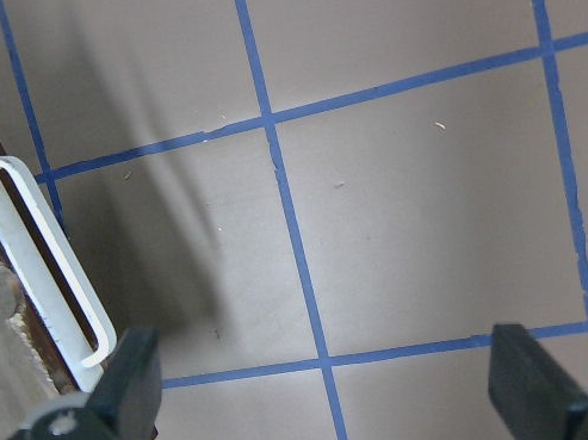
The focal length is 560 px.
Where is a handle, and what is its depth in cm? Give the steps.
Pixel: (26, 260)
Edge pixels: (16, 271), (67, 243)
Size in the image = sqrt((67 - 16)^2 + (271 - 243)^2) = 58 px
True size: about 3.9 cm
Distance = focal length * true size / size in the image = 560 * 3.9 / 58 = 37.7 cm
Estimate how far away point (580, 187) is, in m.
0.455
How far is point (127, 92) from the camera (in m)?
0.526
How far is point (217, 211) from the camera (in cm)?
52.8
